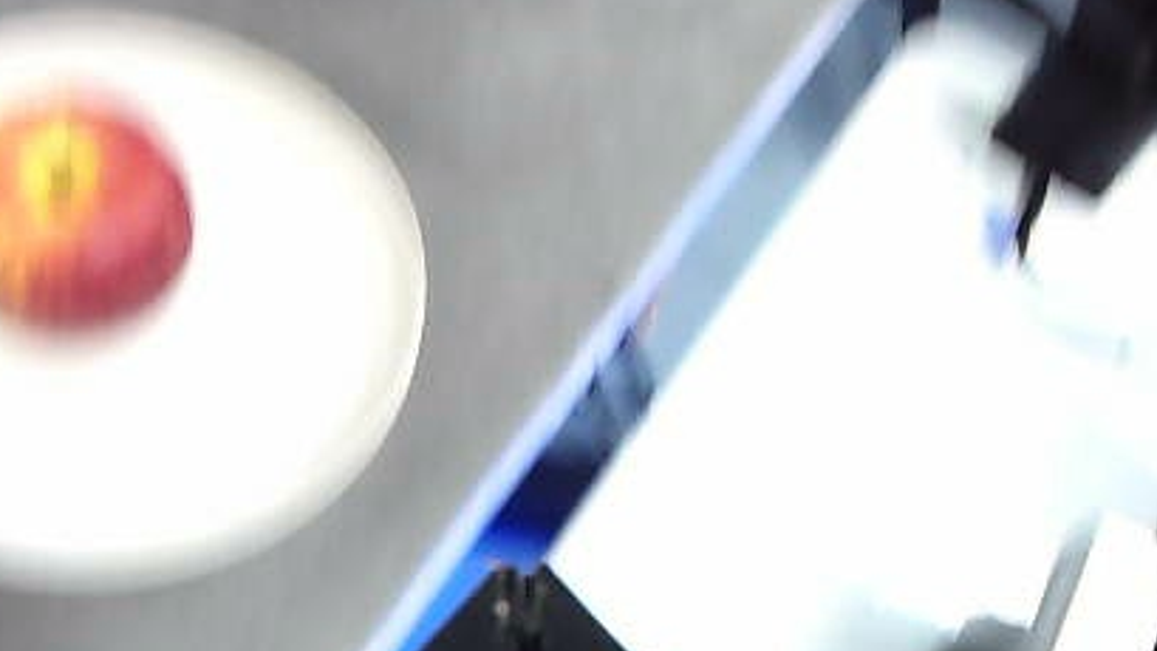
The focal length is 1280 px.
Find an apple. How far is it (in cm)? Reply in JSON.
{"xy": [69, 213], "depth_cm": 40.8}
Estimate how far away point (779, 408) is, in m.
0.481
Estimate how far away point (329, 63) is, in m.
0.506
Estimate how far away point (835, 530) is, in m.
0.458
